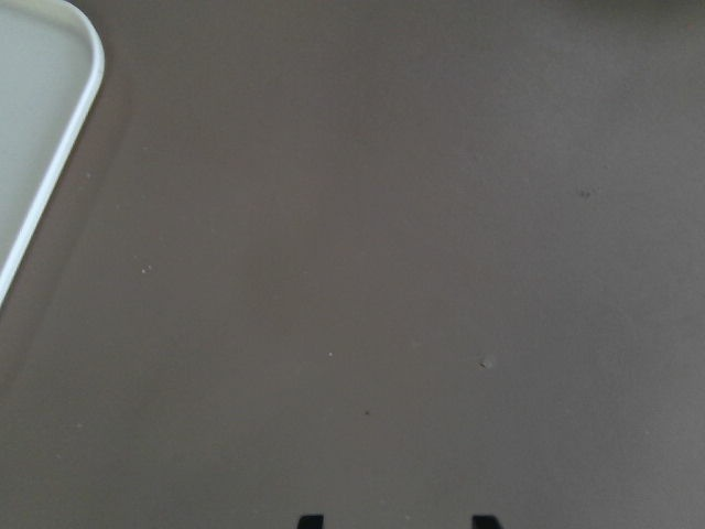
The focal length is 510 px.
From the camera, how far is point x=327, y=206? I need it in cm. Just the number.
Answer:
25.2
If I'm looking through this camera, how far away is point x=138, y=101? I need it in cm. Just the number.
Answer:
26.3
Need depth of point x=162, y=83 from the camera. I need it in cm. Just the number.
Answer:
26.3
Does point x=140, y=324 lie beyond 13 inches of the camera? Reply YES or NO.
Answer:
NO.
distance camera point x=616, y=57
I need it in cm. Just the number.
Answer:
24.9
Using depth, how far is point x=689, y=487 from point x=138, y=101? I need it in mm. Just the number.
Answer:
324
